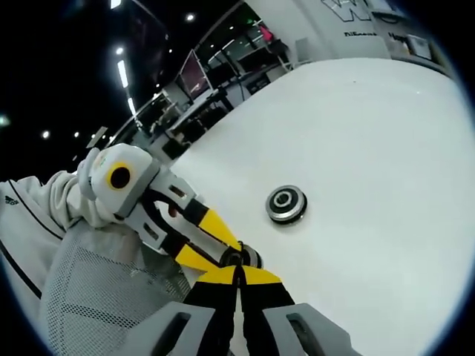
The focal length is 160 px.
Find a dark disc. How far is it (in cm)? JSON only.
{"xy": [287, 203], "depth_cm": 14.8}
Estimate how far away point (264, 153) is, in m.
0.27
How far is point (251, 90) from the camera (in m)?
1.85
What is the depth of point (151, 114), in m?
3.12
